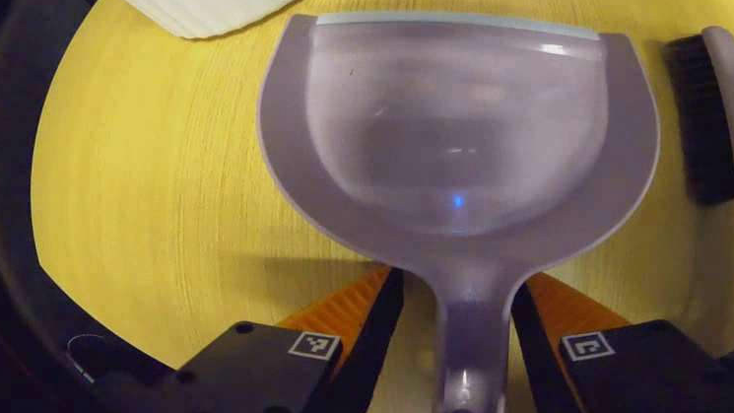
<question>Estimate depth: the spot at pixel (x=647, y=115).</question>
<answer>In this image, the depth of the spot at pixel (x=647, y=115) is roughly 10 cm.</answer>
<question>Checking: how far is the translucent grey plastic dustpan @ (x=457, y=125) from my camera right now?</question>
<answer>In this image, the depth of the translucent grey plastic dustpan @ (x=457, y=125) is roughly 15 cm.</answer>
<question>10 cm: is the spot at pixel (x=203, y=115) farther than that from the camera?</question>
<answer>yes</answer>
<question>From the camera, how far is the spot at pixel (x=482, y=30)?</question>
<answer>The estimated depth of the spot at pixel (x=482, y=30) from the camera is 13 cm.</answer>
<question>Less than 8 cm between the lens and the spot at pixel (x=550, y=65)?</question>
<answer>no</answer>
